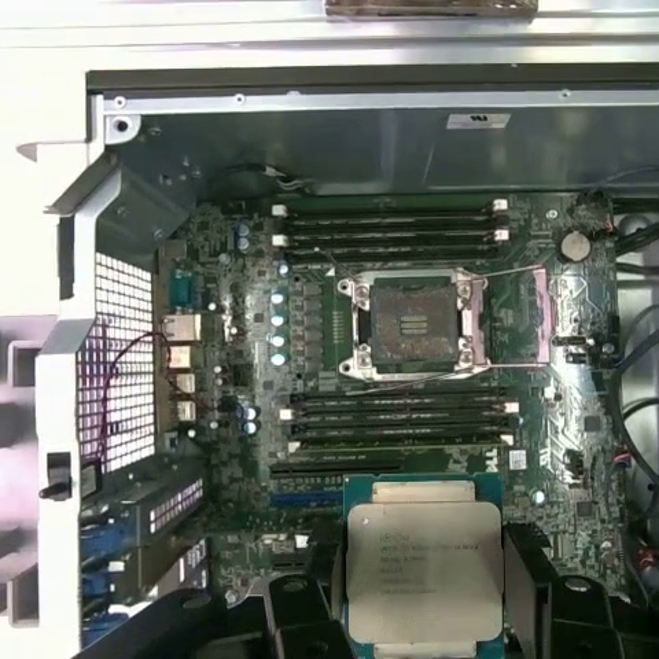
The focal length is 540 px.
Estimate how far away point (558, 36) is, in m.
0.234
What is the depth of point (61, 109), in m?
0.225
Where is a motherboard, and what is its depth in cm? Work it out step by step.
Location: (353, 335)
Edge pixels: (159, 401), (605, 390)
Apparent span = √((605 − 159)² + (401 − 390)²) = 446 px
Actual span ≈ 29.9 cm
Distance from the camera = focal length × actual span ÷ apparent span = 540 × 29.9 ÷ 446 = 36.2 cm
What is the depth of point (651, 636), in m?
0.100
